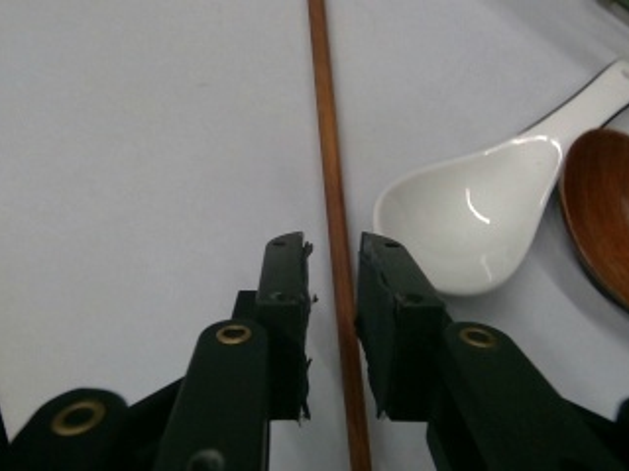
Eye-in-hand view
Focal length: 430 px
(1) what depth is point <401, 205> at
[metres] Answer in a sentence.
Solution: Relative to the camera, point <401, 205> sits at a depth of 0.130 metres.
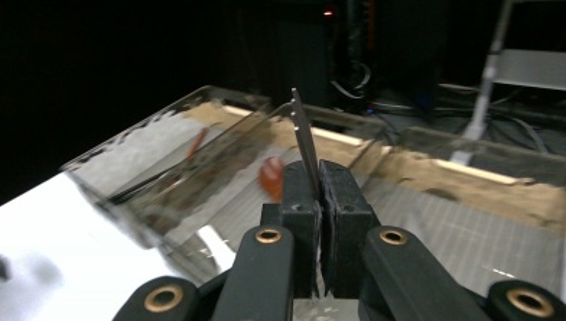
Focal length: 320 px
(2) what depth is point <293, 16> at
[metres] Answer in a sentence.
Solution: Relative to the camera, point <293, 16> sits at a depth of 1.324 metres.
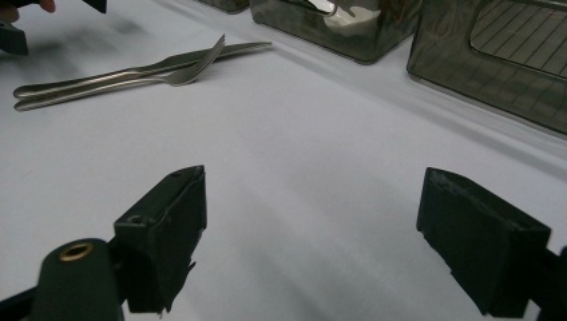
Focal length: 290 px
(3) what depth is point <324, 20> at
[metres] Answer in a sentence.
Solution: Relative to the camera, point <324, 20> sits at a depth of 0.230 metres.
